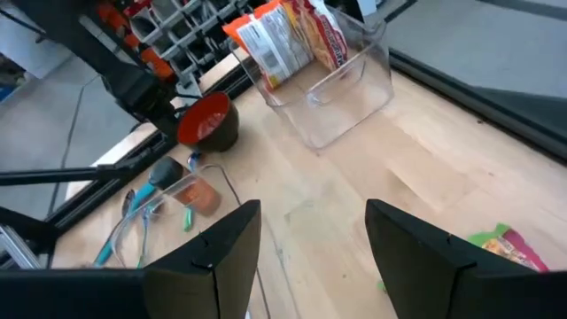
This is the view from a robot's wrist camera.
**Question:** I'm checking: the spot at (467, 141) further than 30 inches from the camera? Reply YES or NO.
**Answer:** NO.

**Question:** What's the difference between how far the spot at (35, 144) is and how far the spot at (289, 295) is from the camera?
**Answer:** About 134.9 inches.

**Question:** So how far is the spot at (381, 106) from the spot at (35, 144)?
**Answer:** About 188.7 inches.

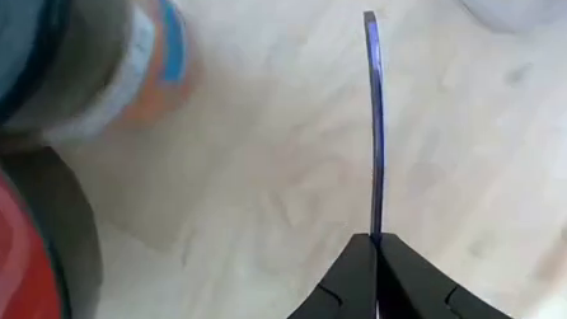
**Question:** I'm checking: the spot at (228, 243) further than 3 inches from the camera? Reply YES or NO.
**Answer:** YES.

**Question:** What's the difference between how far the spot at (450, 78) is and how far the spot at (360, 315) is from the camera?
**Answer:** About 3.5 inches.

**Question:** So how far is the spot at (450, 78) from the spot at (112, 221)?
**Answer:** About 5.3 inches.

